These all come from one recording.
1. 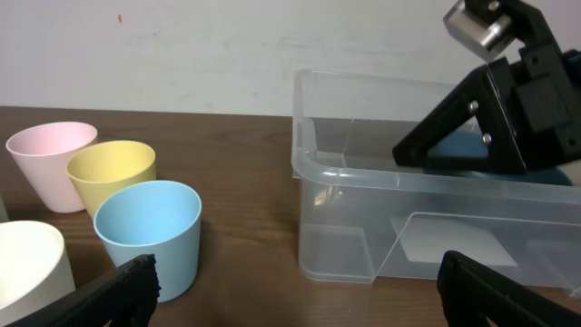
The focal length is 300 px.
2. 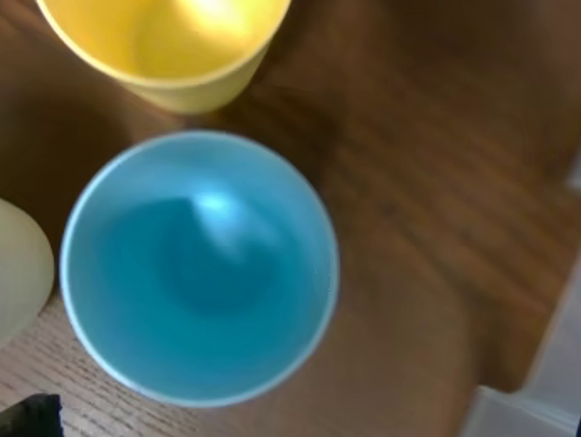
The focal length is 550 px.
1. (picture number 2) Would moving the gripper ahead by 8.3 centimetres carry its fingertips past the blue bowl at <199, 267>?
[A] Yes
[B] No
B
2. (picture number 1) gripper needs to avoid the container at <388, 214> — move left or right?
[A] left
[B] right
A
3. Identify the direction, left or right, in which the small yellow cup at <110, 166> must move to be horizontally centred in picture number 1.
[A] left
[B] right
B
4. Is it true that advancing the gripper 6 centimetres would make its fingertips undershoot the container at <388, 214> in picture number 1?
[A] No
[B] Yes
B
